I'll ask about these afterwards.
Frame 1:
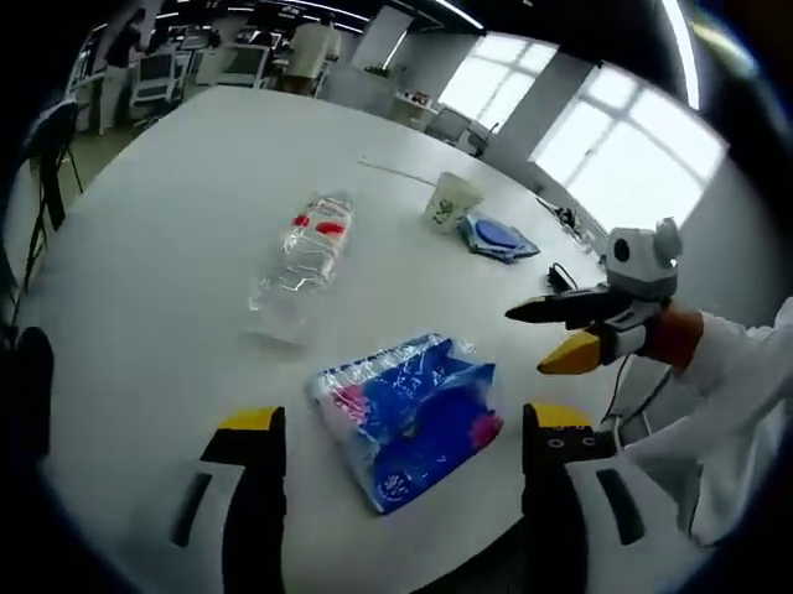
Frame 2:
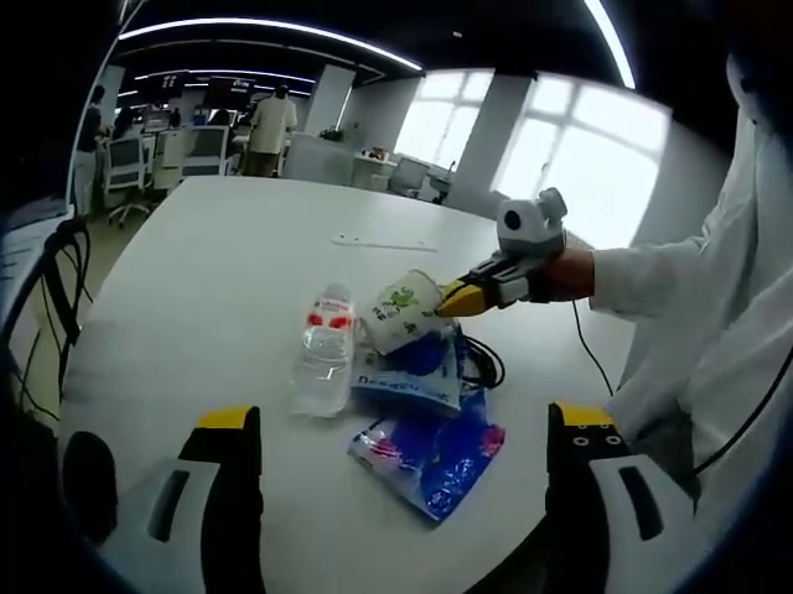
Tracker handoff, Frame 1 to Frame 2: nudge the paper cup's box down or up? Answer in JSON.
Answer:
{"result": "down"}
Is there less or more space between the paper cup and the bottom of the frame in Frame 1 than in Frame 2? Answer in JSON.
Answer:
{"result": "more"}
